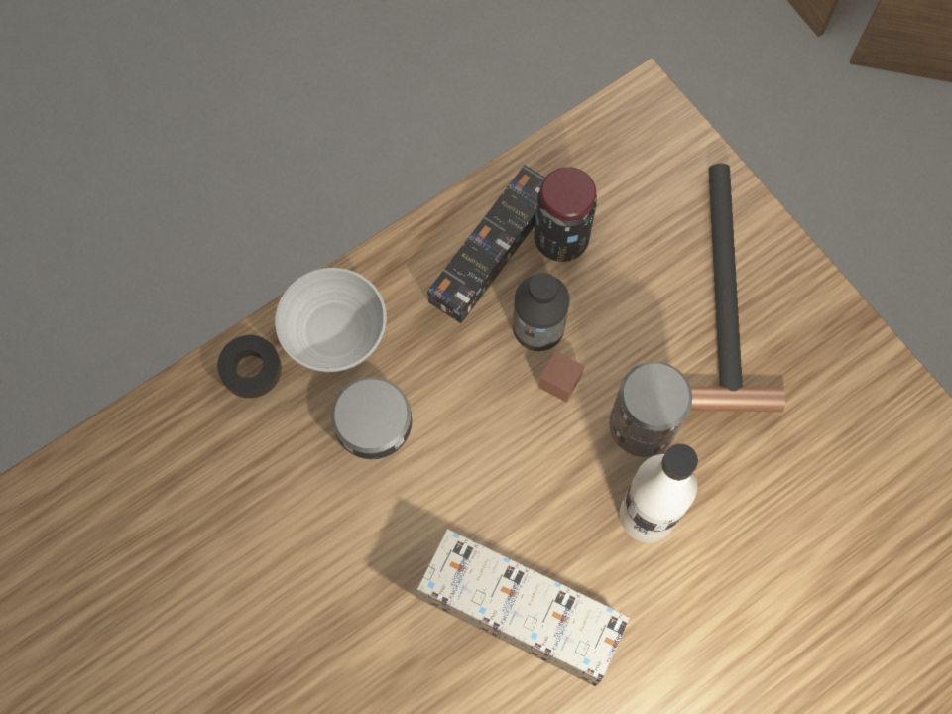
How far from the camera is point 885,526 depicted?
4.358 feet

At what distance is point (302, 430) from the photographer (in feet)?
4.47

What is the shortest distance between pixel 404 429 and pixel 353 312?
0.524 feet

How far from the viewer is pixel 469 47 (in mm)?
2481

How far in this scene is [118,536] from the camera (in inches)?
52.16

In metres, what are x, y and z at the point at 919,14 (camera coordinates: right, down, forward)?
(0.807, -0.623, 2.281)

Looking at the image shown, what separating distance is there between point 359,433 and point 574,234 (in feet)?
1.03

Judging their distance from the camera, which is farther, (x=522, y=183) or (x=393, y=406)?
(x=522, y=183)

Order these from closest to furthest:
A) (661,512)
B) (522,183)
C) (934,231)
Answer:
1. (661,512)
2. (522,183)
3. (934,231)

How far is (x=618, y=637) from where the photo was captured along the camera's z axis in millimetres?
1221

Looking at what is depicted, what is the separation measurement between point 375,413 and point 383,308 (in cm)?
11.8

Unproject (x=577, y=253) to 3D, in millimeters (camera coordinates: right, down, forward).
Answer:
(114, -117, 1412)

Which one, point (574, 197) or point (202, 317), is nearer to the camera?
point (574, 197)

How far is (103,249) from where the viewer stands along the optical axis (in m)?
2.34

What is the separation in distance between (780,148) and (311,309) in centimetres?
131.0

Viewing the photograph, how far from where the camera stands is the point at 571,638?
1.22 m

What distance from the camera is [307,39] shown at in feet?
8.16
